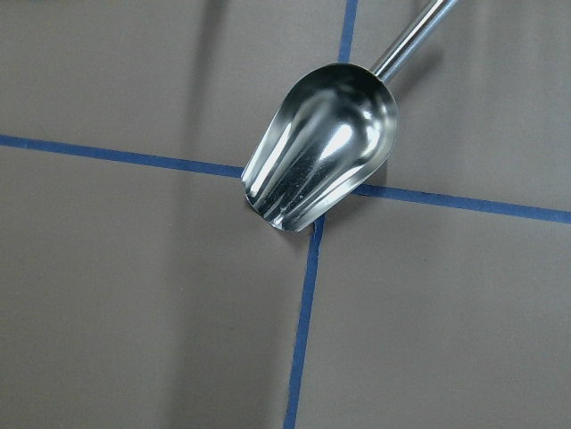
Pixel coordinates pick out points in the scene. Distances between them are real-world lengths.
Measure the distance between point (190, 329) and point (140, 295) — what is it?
55 millimetres

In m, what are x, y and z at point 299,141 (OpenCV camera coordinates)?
(0.011, -0.060, 0.348)

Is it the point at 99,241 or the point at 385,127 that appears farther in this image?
the point at 99,241

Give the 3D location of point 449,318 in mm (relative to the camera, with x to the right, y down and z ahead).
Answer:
(138, 89, 349)

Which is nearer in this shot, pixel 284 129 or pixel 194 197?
pixel 284 129

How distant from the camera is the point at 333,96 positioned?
341 millimetres

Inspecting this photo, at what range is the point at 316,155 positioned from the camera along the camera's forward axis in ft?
1.14

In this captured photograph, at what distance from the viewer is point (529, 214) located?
1.154 feet

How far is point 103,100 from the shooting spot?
1.296 feet

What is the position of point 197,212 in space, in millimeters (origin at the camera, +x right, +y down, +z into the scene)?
(-81, -1, 377)

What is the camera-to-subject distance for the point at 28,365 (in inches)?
14.75

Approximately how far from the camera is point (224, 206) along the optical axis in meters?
0.38

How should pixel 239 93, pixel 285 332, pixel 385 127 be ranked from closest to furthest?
pixel 385 127 → pixel 285 332 → pixel 239 93

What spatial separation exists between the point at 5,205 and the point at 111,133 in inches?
4.83

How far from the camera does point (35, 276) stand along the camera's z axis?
0.38m

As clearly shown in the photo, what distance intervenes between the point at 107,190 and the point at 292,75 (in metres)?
0.20

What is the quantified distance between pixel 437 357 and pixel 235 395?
0.17 meters

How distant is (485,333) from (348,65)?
0.25 metres

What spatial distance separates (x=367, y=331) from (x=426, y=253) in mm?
84

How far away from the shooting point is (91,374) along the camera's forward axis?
14.54 inches

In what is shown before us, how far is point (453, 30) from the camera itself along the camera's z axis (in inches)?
14.64

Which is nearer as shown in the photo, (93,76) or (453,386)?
(453,386)

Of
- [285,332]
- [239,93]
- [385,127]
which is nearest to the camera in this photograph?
[385,127]
